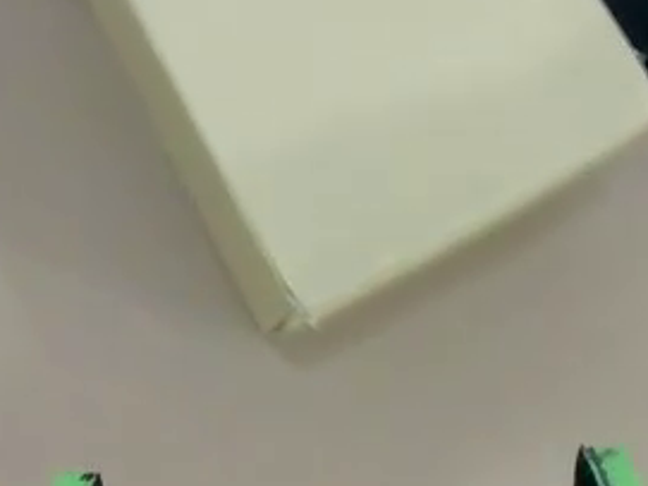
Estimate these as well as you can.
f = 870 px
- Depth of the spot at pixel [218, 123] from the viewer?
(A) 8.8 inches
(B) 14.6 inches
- (B)
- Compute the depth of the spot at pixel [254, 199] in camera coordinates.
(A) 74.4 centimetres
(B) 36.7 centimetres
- (B)
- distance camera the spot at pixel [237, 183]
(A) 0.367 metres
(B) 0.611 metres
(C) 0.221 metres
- (A)
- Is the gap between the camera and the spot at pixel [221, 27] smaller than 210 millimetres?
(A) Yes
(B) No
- (B)
